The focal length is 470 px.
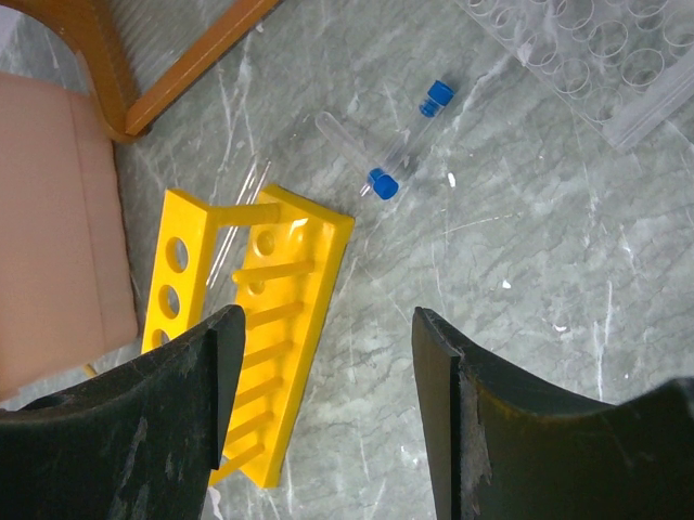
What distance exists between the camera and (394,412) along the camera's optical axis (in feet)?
1.035

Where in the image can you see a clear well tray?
[627, 54]

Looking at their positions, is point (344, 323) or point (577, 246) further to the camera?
point (344, 323)

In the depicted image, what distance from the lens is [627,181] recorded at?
0.736 feet

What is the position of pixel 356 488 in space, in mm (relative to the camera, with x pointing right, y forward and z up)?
(7, 341, -166)

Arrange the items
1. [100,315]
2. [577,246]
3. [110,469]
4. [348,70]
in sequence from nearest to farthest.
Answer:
[110,469] → [577,246] → [348,70] → [100,315]

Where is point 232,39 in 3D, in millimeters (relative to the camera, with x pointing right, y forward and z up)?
(-81, 329, 156)

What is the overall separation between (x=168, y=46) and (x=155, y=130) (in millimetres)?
79

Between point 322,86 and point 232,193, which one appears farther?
point 232,193

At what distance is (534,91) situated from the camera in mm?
243

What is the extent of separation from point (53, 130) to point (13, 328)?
0.559 ft

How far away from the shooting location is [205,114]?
383 mm

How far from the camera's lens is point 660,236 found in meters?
0.220

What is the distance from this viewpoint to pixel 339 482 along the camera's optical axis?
350mm

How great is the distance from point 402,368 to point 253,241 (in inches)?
5.61

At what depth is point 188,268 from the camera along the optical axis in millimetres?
275

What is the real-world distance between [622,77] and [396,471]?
26.9 centimetres

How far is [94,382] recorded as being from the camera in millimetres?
86

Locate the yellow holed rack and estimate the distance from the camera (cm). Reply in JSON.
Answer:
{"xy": [296, 271], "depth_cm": 31.1}
